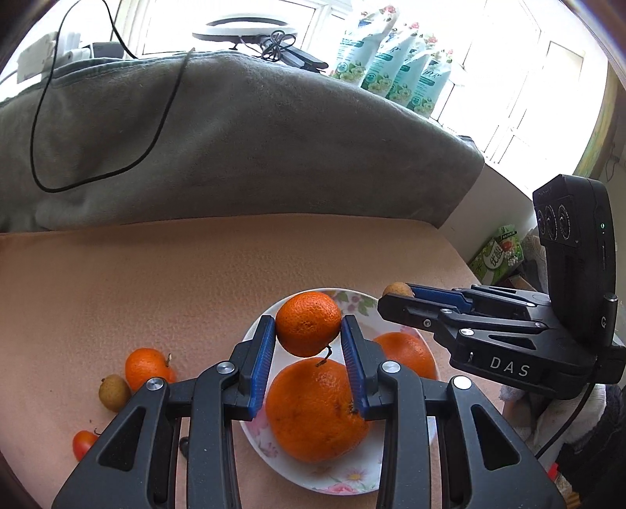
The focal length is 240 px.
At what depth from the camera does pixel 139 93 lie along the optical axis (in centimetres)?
13.1

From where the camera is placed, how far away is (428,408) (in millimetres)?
61

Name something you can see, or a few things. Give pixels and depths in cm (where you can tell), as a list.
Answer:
- black cable (36, 117)
- cherry tomato (83, 444)
- grey cushion (234, 148): 19.9 cm
- peach cloth (156, 282): 19.9 cm
- floral plate (273, 446): 11.9 cm
- longan (114, 392)

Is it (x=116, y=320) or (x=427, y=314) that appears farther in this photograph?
(x=116, y=320)

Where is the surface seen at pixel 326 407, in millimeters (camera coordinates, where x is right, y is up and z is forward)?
(10, -81, 113)

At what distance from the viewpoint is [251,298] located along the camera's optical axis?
0.733ft

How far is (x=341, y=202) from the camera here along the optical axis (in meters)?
0.321

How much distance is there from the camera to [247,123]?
0.187 m

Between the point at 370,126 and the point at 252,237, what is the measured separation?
0.188 m

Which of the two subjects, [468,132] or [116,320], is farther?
[468,132]

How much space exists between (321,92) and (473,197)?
431 millimetres

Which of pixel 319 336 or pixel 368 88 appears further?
pixel 368 88

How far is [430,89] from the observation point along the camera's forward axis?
37.5cm

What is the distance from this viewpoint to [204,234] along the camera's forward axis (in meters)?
0.251

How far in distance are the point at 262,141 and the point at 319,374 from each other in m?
0.201

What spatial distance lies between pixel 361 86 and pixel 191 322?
0.485 meters

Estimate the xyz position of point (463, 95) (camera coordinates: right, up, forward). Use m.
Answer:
(0.942, 0.992, 0.968)

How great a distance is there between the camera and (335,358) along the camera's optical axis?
0.652 ft
